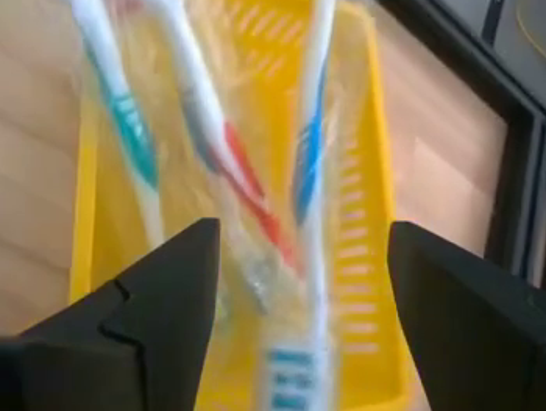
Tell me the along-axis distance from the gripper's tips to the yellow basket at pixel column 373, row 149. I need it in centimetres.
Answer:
about 8.7 cm
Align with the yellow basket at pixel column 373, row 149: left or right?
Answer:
right
